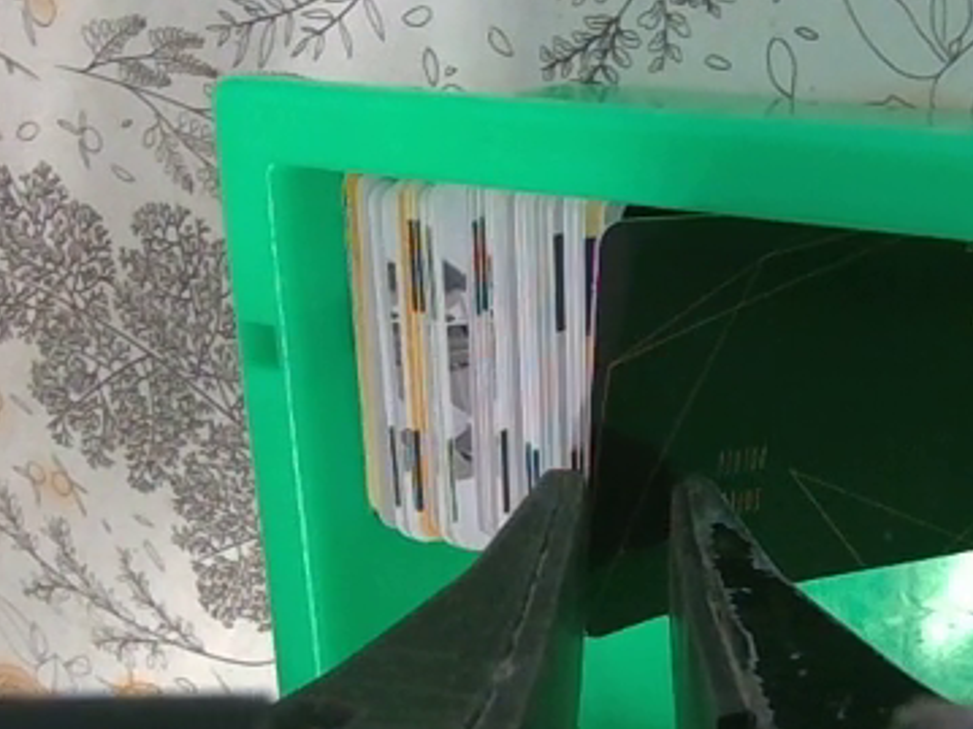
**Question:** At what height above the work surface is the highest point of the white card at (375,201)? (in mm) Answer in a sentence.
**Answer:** Measured up from the work surface, the highest point of the white card at (375,201) is at 71mm.

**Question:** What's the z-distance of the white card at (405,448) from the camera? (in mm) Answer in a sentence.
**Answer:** The camera is separated from the white card at (405,448) by 163mm.

